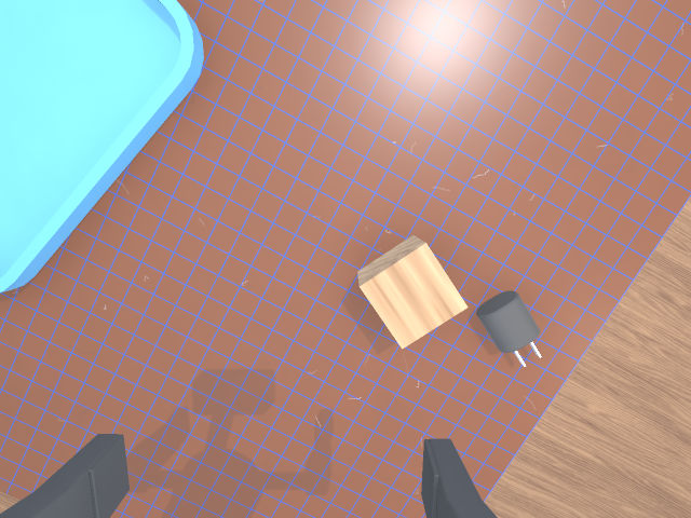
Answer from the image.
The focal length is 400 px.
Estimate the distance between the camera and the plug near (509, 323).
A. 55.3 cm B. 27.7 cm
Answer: B
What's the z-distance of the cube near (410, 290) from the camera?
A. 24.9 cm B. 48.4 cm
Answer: A
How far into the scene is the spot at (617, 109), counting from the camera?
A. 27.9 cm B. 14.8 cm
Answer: A
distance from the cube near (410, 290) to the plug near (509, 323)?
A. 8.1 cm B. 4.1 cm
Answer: A
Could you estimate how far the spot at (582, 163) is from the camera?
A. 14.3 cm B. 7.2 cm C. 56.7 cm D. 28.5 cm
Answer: D
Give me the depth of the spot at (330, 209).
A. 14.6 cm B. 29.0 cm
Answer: B
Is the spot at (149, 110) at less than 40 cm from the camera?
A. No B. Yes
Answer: B
